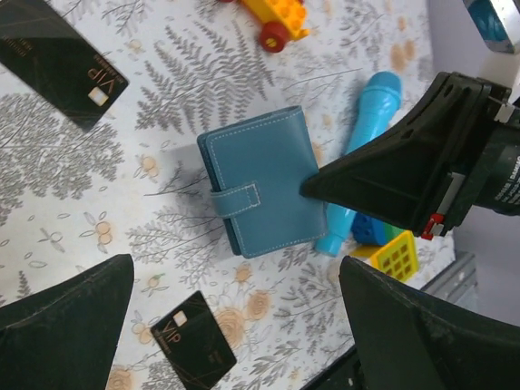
(1) Suppose the black card located at (24,34) is dragged straight away from the blue toy microphone. Which way does it move in the camera's view, right or left?
Solution: Left.
(2) To push the blue toy microphone away from the black card located at (24,34), should I put my hand on the right or left side of the blue toy microphone, as seen from the camera?
Solution: Left.
(3) If the camera moved only as far as the blue toy microphone is away, would it still fall short of the black card located at (24,34)?
Solution: No.
(4) Which would a tape measure from the camera show a bigger reading for, the black card located at (24,34) or the blue toy microphone?
Solution: The blue toy microphone.
